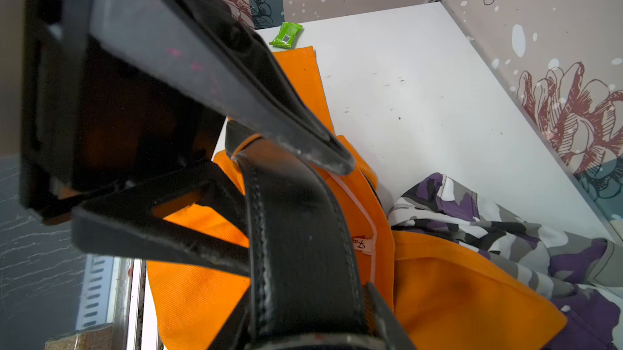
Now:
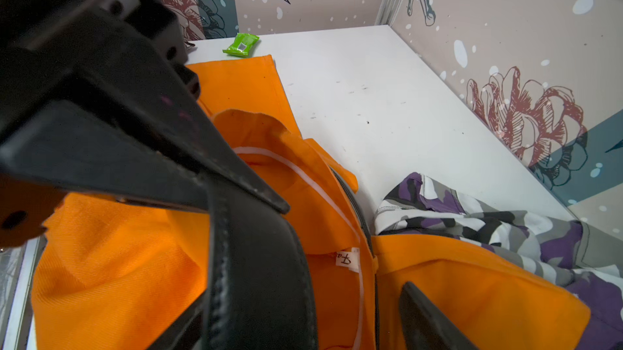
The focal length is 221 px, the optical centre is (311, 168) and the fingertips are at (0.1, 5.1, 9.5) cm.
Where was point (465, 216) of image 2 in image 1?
[472, 223]
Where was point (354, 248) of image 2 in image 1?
[369, 236]
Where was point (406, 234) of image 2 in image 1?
[411, 232]
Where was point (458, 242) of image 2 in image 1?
[455, 246]
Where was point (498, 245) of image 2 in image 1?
[496, 253]
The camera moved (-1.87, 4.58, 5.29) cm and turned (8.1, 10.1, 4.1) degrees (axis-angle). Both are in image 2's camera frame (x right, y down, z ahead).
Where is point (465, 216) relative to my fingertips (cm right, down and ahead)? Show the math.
In image 1: (472, 223)
Lens distortion: small
With the camera's turn undone = (472, 223) rotated by (-8.1, -10.1, -4.1) degrees = (428, 240)
Parallax in x = 428 − 465 = -37 px
Pixels from centre = 428 − 311 = 117 px
Depth = (focal length × move right − pixels from centre × move ahead) / parallax = (221 × (-1.87) − 117 × 5.29) / (-37) = (-413.27 − 618.93) / (-37) = -1032.2 / (-37) = 27.9 cm
Right of the camera ≈ 19.6 cm
Down from the camera ≈ 5.7 cm
Offset = (right, down, depth) − fingertips = (19.6, 5.7, 27.9) − (0.1, 5.1, 9.5) = (19.5, 0.6, 18.4) cm
If I closed now, would that point be between the fingertips? no
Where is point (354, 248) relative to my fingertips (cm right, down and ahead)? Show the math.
In image 1: (369, 236)
Lens distortion: small, but non-square pixels can throw off triangulation
Depth ≈ 25.0 cm
Right of the camera ≈ 4.9 cm
Down from the camera ≈ 8.6 cm
Offset = (right, down, depth) − fingertips = (4.9, 8.6, 25.0) − (0.1, 5.1, 9.5) = (4.8, 3.5, 15.5) cm
If I closed now, would that point be between the fingertips? no
